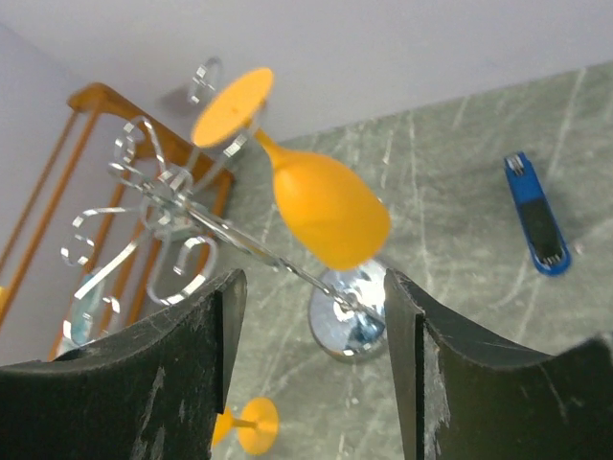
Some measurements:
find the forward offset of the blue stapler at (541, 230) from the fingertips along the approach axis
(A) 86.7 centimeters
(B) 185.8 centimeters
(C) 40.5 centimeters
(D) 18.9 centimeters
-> (D) 18.9 centimeters
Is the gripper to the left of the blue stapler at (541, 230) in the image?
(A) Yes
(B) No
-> (A) Yes
